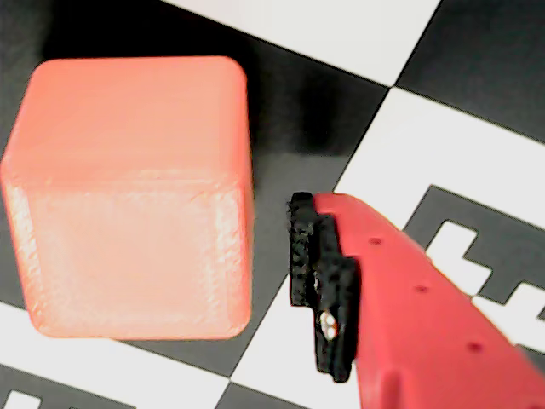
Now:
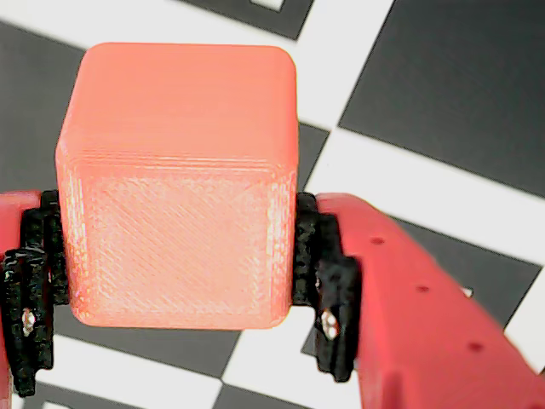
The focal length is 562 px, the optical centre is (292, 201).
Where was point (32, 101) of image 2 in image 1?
out of view
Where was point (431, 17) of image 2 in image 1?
out of view
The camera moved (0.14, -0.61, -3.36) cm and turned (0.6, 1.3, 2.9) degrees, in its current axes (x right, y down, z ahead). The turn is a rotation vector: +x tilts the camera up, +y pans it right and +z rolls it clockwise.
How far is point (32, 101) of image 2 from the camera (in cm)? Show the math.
In image 1: out of view, so can't triangulate
Estimated depth: about 19.1 cm
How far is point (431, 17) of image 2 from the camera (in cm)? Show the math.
In image 1: out of view, so can't triangulate
Estimated depth: about 18.7 cm
